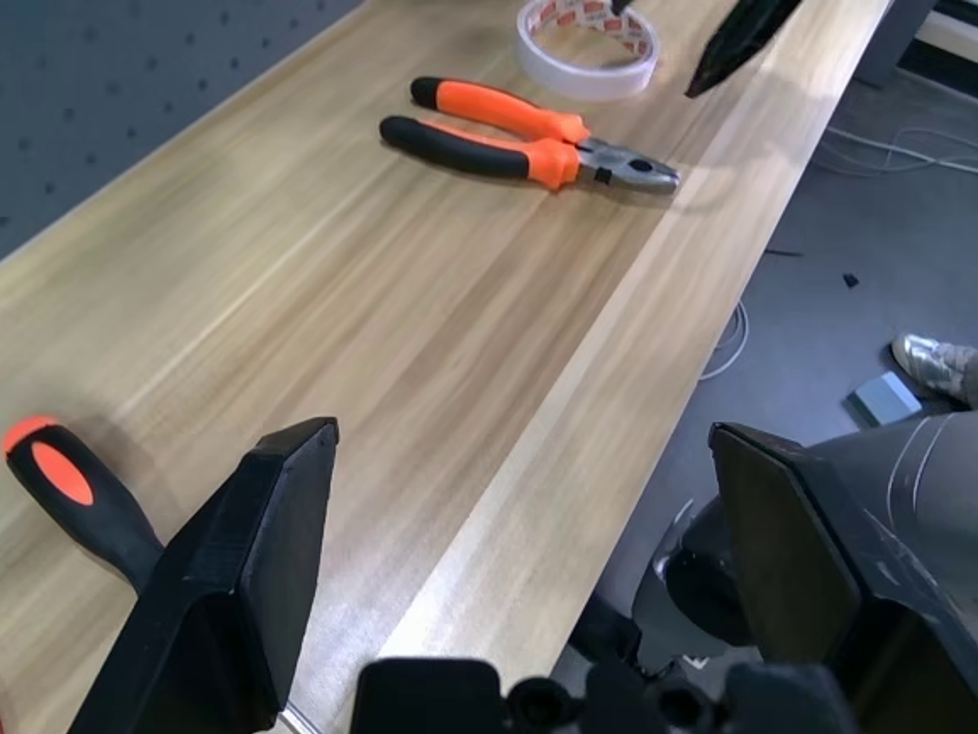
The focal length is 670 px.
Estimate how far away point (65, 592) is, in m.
0.223
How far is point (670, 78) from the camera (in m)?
0.408
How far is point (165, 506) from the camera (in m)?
0.241
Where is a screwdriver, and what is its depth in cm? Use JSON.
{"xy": [75, 487], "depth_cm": 22.1}
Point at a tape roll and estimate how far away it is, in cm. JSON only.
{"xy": [572, 80], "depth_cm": 38.2}
